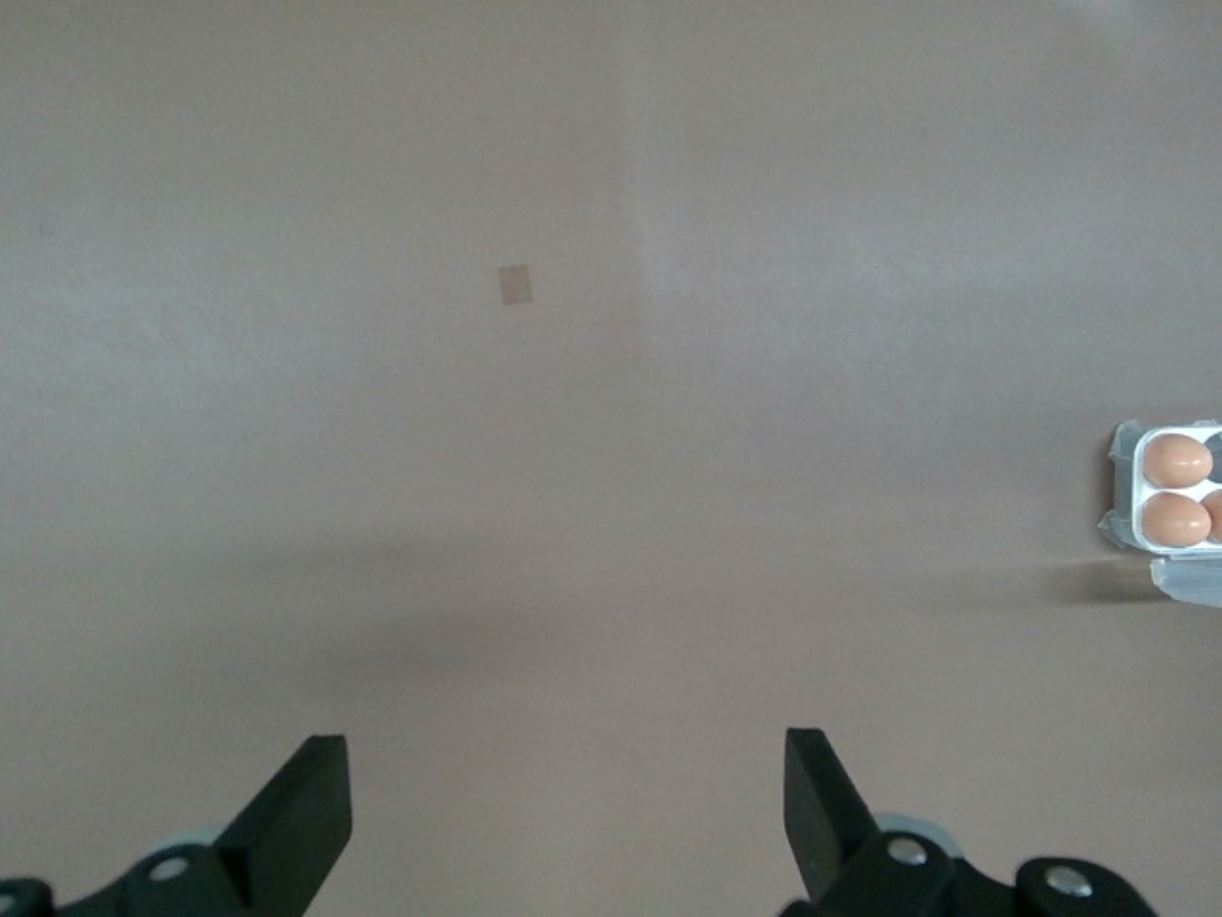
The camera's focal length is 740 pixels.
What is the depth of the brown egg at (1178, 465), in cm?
54.8
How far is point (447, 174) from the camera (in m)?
0.57
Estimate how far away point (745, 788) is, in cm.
62.1
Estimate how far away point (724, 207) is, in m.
0.57
